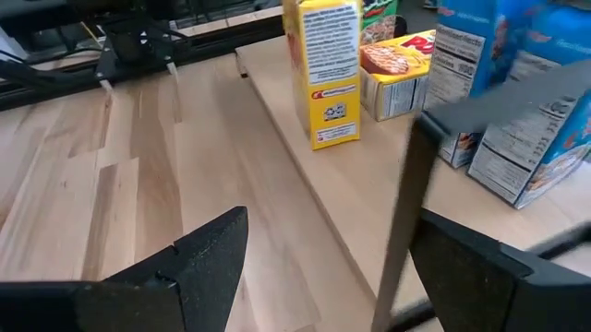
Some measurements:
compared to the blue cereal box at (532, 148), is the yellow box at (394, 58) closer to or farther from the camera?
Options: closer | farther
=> farther
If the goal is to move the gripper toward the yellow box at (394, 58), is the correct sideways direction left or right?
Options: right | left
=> right
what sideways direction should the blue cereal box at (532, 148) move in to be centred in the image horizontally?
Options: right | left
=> left
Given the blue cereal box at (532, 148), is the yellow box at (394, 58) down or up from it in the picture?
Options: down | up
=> up
